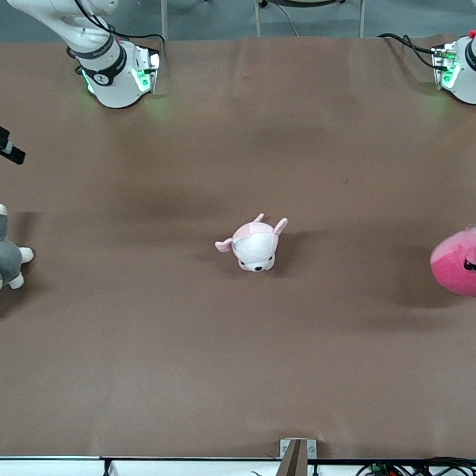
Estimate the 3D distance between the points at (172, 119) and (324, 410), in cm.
90.2
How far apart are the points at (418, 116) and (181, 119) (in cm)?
69.3
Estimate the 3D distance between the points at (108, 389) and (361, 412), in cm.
59.0
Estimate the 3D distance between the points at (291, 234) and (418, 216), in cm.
33.9
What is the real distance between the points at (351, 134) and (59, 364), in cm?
96.3
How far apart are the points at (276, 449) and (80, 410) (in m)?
0.459
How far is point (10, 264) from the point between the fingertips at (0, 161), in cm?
47.3
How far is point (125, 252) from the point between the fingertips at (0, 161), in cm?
47.7
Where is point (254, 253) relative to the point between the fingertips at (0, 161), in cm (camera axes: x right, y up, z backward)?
37.9, -15.5, -26.1
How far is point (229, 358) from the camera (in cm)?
103.9
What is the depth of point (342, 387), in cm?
100.8
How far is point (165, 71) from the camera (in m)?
1.338
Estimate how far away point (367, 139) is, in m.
1.245
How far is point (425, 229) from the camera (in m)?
1.144
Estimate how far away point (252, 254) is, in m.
0.954
